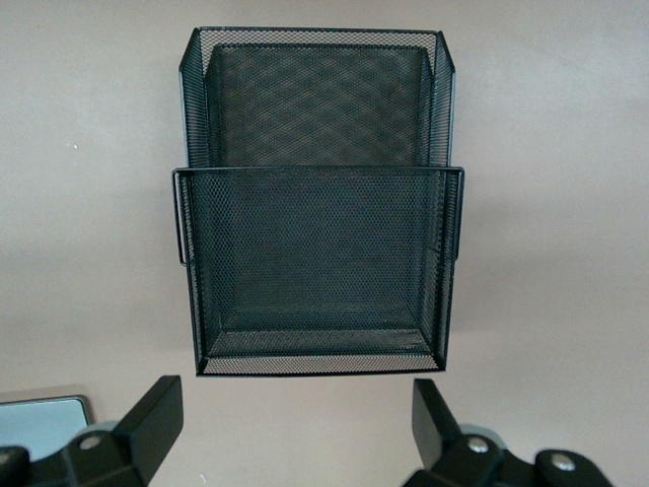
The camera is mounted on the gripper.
Q: What is the distance between pixel column 236, row 461 and the tray located at column 315, row 350, measured point to point?
(1) 15 centimeters
(2) 30 centimeters
(3) 8 centimeters
(4) 4 centimeters
A: (2) 30 centimeters
Q: Depth check: which is nearer the camera, pixel column 93, row 325 or the tray located at column 315, row 350?
(1) the tray located at column 315, row 350
(2) pixel column 93, row 325
A: (1) the tray located at column 315, row 350
Q: Guess how far pixel column 189, row 236 is from the lens.
(1) 36 centimeters
(2) 72 centimeters
(3) 143 centimeters
(4) 284 centimeters
A: (1) 36 centimeters
